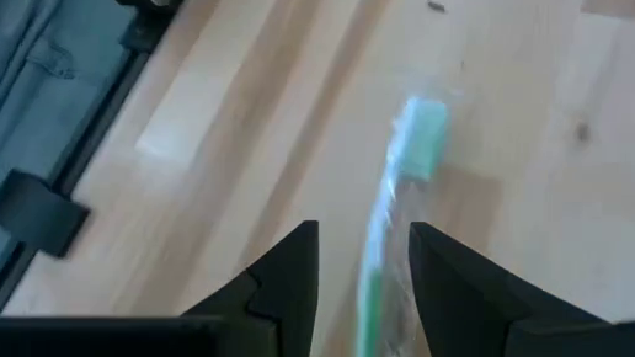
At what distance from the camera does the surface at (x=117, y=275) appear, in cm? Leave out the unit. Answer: 16.9
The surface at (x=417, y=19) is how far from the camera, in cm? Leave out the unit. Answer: 16.4
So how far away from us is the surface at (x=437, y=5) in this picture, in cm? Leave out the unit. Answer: 16.3
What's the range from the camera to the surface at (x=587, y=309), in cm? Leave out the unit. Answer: 11.6
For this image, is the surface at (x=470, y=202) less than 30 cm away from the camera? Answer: Yep.
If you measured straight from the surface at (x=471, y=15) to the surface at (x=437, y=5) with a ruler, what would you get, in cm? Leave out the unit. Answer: 1.5
